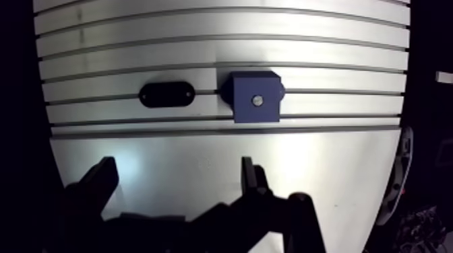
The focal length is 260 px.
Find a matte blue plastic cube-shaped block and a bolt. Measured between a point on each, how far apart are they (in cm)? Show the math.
Matte blue plastic cube-shaped block: pixel (253, 84), depth ≈ 39.5 cm
Bolt: pixel (257, 99), depth ≈ 40.3 cm
Offset in the image plane ≈ 2.4 cm
Depth offset = 40.3 - 39.5 = 0.8 cm
Straight-line distance = √(offset in the image plane² + depth offset²) = √(2.4² + 0.8²) = 2.5 cm
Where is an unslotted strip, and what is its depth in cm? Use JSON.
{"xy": [213, 52], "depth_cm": 44.2}
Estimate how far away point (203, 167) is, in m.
0.515
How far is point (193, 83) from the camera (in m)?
0.462
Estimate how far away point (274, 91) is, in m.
0.399
